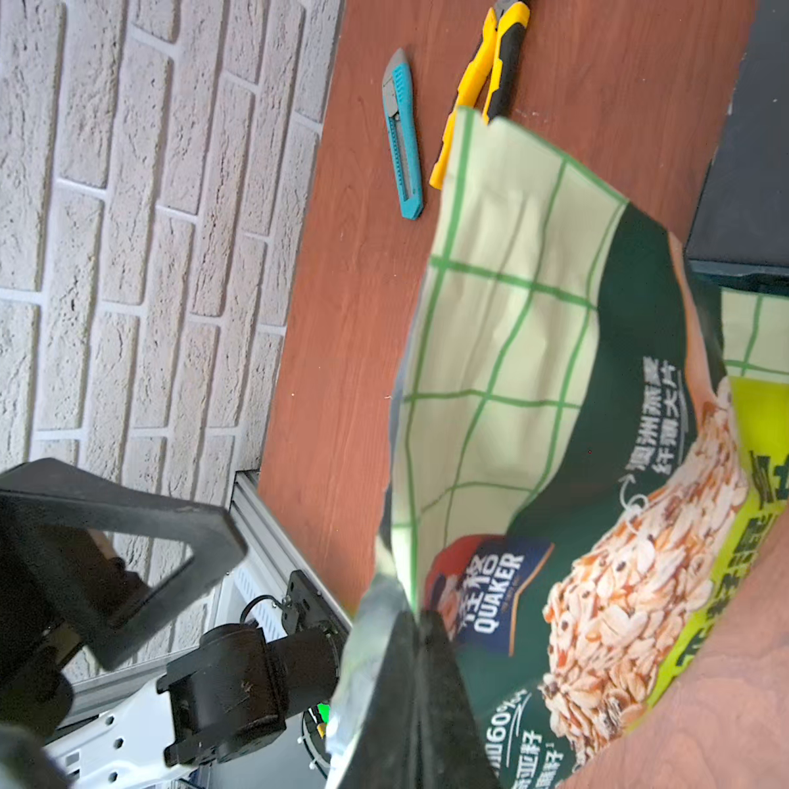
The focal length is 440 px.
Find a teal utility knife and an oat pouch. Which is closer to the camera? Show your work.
Teal utility knife: pixel (398, 86), depth ≈ 42.7 cm
Oat pouch: pixel (599, 412), depth ≈ 10.4 cm
Comparison: 10.4 < 42.7
Answer: oat pouch
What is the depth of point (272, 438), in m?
0.61
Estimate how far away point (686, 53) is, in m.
0.25
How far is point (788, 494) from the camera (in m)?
0.20
